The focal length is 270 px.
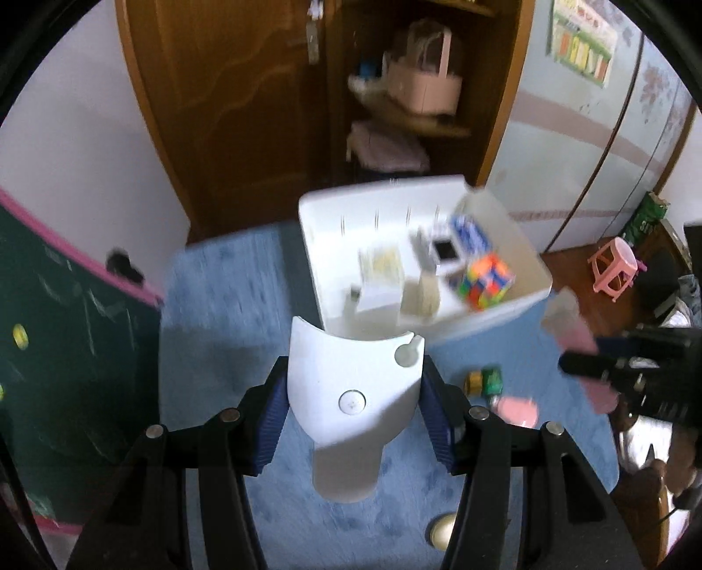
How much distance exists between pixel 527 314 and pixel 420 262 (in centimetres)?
19.5

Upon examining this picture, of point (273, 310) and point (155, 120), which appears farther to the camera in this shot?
point (155, 120)

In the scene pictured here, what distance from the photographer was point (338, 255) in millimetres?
418

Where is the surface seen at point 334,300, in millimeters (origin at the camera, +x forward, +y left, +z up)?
(376, 25, -10)

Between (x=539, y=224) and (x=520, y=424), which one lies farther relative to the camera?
(x=539, y=224)

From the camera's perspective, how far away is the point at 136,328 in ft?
1.359

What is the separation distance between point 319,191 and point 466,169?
0.867 meters

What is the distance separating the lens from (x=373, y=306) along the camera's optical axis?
0.370 m

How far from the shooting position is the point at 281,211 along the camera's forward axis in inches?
56.80

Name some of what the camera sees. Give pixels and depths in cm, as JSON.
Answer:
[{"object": "white scoop", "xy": [353, 394], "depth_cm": 9.3}, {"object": "bin", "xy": [333, 280], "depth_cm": 39.3}, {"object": "cube", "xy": [485, 280], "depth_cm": 33.0}]

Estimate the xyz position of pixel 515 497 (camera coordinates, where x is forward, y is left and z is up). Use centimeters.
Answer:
(22.1, -20.9, -26.2)

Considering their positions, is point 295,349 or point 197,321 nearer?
point 295,349

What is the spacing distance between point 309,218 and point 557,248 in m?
1.606

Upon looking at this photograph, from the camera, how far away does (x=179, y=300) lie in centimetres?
37.4

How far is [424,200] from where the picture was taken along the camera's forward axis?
16.74 inches

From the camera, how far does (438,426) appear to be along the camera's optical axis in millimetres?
75

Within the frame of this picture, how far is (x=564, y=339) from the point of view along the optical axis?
5.72 inches

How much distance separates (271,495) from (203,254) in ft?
1.285
